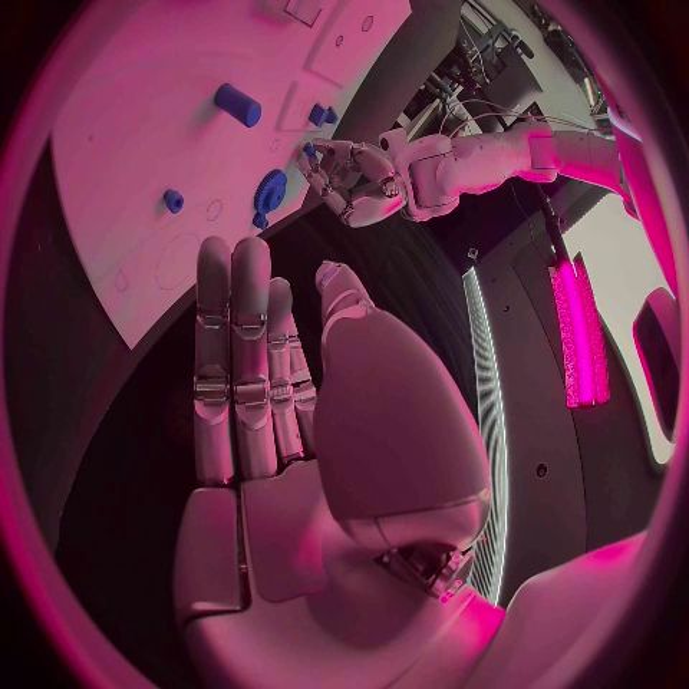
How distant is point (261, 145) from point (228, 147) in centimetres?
5.4

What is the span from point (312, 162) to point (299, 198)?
0.148 m

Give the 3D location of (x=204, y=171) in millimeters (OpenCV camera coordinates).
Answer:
(-127, -131, 128)

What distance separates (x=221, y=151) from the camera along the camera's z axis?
0.129 meters

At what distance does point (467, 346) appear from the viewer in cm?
204.3

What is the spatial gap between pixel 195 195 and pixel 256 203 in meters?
0.112

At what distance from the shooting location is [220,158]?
0.439ft

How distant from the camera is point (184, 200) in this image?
0.128m

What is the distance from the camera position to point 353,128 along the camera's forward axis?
0.332 m

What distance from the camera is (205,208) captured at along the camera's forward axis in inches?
6.49

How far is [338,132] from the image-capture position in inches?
11.59

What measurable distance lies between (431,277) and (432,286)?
0.100 m

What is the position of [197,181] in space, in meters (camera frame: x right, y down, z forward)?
(-0.134, -0.123, 0.128)

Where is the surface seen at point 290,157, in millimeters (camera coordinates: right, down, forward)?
(-75, -231, 240)

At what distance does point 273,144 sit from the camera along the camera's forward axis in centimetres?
18.6

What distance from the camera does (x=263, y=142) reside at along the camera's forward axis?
17.0cm
